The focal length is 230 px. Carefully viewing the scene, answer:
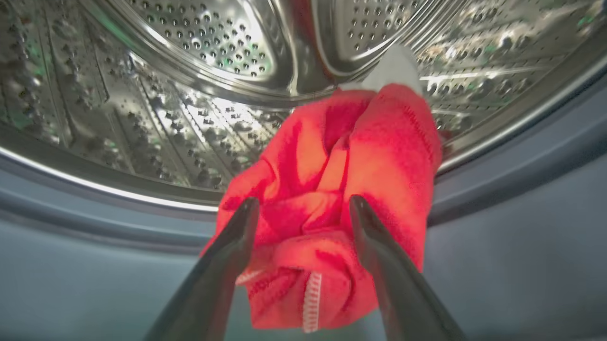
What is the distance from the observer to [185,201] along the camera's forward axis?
16.0cm

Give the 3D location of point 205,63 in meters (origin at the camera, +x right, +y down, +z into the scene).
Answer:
(-0.154, -0.182, 0.346)

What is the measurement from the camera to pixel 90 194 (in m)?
0.15

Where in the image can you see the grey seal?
(521, 190)

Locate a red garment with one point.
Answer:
(332,190)

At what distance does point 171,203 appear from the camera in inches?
6.22

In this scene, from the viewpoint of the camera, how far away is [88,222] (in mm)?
138

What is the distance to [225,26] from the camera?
0.32 metres

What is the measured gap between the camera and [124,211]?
0.487 ft

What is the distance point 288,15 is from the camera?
304mm

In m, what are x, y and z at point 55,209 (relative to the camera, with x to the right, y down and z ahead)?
(-0.156, 0.016, 0.135)

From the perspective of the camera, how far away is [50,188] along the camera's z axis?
141 millimetres
